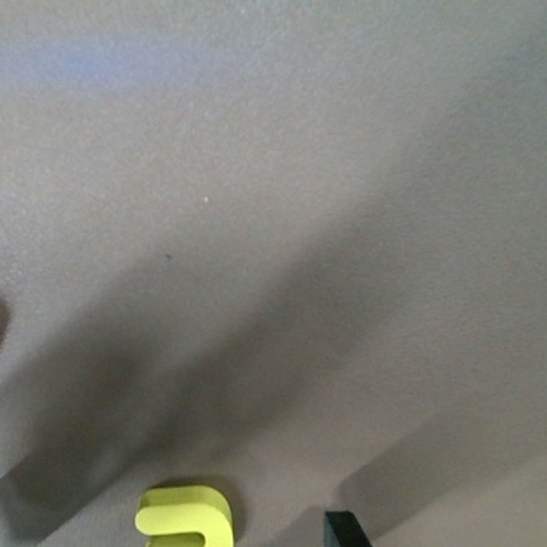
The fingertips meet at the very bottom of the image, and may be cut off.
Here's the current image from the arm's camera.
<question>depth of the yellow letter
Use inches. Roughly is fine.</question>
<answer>~6 inches.</answer>
